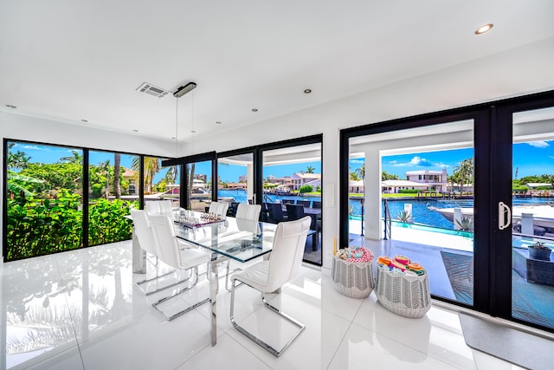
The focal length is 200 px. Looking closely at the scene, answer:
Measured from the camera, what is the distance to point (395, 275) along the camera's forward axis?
6.98 feet

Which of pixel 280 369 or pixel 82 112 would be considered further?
pixel 82 112

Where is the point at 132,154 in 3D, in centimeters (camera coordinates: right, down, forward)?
(-359, -75, 507)

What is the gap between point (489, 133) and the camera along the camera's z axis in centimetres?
208

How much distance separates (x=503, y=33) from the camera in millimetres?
1732

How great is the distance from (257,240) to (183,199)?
4569 millimetres

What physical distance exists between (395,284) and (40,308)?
3.84 m

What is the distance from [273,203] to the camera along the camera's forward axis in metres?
4.30

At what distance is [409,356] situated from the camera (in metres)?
1.62

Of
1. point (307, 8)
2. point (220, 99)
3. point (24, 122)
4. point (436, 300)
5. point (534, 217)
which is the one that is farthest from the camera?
point (24, 122)

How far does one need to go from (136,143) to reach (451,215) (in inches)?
250

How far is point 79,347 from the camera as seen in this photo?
1729 millimetres

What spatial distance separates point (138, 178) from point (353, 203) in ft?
17.0

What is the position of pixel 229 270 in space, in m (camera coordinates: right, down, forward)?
(-0.76, 1.37, 3.28)

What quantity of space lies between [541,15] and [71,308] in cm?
507

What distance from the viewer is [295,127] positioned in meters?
3.51

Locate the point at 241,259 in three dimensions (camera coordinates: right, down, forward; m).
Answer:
(-0.30, 0.62, 1.70)

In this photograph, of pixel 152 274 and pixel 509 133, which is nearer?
pixel 509 133

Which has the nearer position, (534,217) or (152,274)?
(534,217)

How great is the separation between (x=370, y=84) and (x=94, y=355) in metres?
3.85

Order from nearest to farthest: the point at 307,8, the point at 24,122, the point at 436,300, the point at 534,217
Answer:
the point at 307,8, the point at 534,217, the point at 436,300, the point at 24,122

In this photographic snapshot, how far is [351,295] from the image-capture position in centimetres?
244

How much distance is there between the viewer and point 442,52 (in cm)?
198
